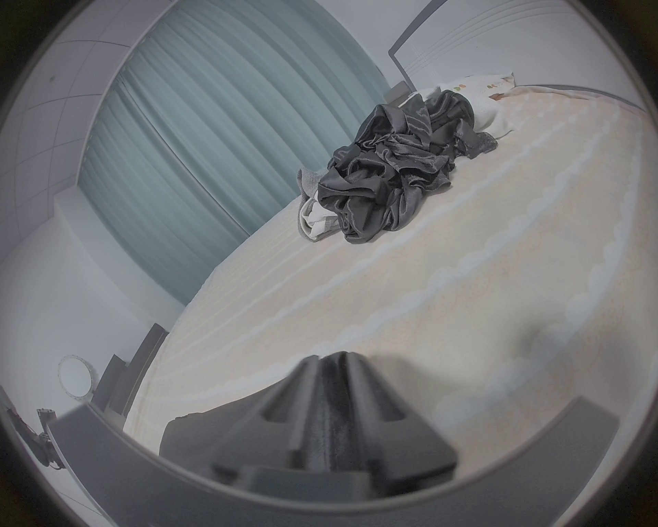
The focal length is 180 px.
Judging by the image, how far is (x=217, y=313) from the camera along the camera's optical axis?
0.419m

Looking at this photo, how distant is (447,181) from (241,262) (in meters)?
0.731

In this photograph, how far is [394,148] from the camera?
0.689ft

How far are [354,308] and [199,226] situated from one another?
1.853 meters

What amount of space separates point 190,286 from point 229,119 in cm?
186.1

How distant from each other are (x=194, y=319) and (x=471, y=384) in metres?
0.793

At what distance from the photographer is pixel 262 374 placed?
0.528ft

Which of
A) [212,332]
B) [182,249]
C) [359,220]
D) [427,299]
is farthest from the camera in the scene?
[182,249]

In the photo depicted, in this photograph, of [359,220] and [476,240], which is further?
[359,220]

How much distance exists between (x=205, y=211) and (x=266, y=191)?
62.6cm

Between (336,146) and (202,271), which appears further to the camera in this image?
(202,271)

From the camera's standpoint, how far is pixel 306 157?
48.61 inches

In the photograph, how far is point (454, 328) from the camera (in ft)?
0.295

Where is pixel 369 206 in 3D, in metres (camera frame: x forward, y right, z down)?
(0.196, 0.046, -0.065)

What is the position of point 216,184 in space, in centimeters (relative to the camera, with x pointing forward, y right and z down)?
(127.2, -94.9, -67.5)

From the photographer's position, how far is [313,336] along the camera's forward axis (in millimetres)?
160

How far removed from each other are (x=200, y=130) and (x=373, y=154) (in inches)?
64.65

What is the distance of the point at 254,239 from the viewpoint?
94.1 cm

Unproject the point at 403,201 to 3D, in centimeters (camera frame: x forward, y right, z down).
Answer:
(19.0, 8.6, -7.2)

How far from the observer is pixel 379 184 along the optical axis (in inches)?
7.20

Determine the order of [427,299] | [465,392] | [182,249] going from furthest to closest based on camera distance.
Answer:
[182,249]
[427,299]
[465,392]

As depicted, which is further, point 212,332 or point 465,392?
point 212,332

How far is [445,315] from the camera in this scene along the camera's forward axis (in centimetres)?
9.9
